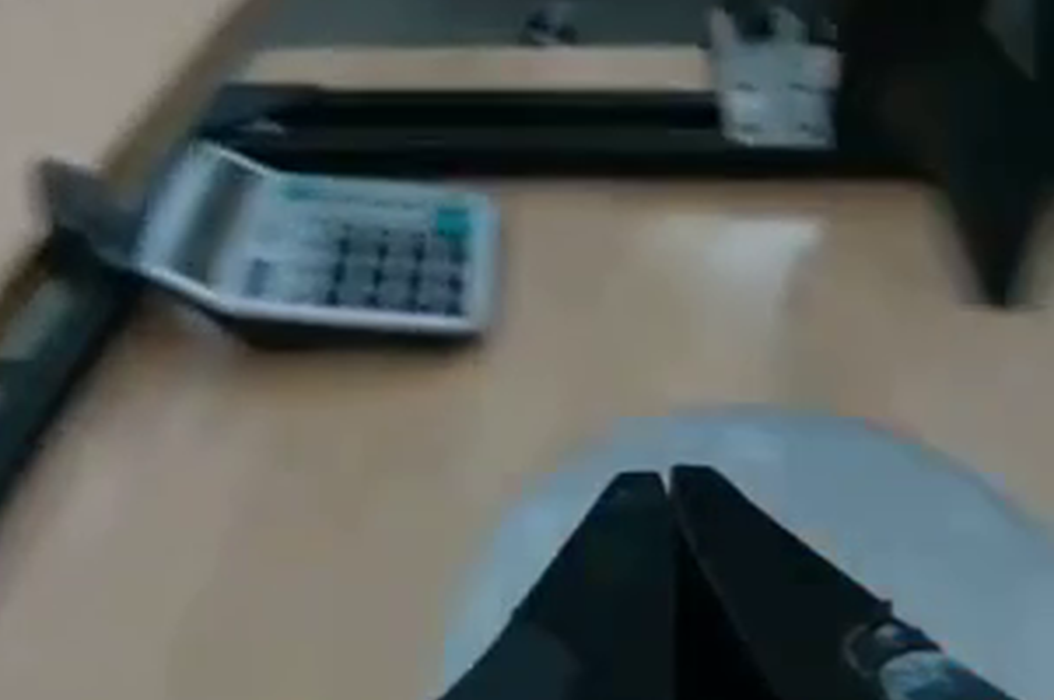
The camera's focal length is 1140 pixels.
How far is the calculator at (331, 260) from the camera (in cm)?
48.1
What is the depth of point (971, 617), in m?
0.358
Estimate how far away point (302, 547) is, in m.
0.393
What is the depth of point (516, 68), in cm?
73.1
